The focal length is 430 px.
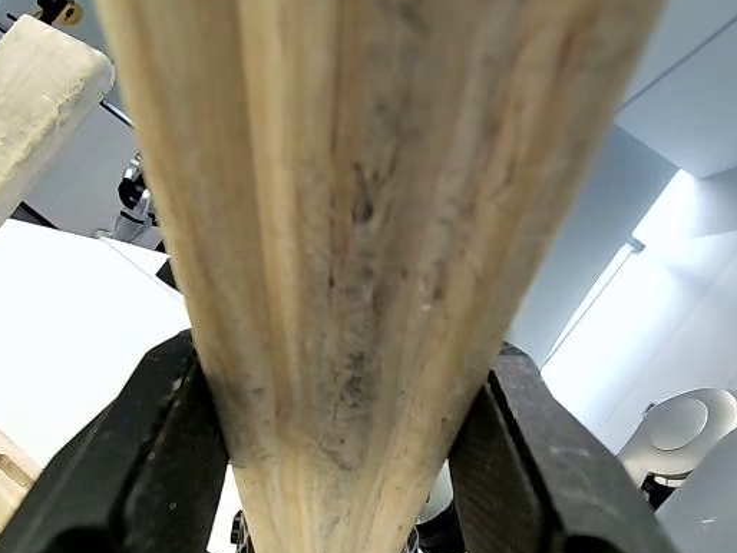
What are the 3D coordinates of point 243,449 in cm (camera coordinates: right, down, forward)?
(-2.2, 3.0, 7.3)

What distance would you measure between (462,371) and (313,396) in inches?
0.85

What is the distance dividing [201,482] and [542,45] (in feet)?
0.237

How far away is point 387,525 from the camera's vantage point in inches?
3.33

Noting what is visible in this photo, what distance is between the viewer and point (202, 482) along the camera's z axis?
67 millimetres

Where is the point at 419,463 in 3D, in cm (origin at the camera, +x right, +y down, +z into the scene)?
(0.8, 3.1, 7.2)

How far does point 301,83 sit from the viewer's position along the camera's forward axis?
0.041 m

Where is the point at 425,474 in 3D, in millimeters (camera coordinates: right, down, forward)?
(10, 35, 76)

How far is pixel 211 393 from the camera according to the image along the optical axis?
6.8cm

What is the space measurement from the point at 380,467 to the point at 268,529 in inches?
1.44

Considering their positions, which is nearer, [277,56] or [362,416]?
[277,56]

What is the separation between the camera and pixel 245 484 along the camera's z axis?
0.082 m

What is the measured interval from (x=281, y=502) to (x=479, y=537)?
3.6cm

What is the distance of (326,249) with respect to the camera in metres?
0.051

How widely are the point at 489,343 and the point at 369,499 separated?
0.039 meters

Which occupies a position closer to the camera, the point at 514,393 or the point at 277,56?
the point at 277,56

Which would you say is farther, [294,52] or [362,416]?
[362,416]

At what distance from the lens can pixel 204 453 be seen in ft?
0.220

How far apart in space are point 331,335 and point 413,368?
13mm

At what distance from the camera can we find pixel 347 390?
6.1cm

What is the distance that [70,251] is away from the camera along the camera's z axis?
0.651 meters
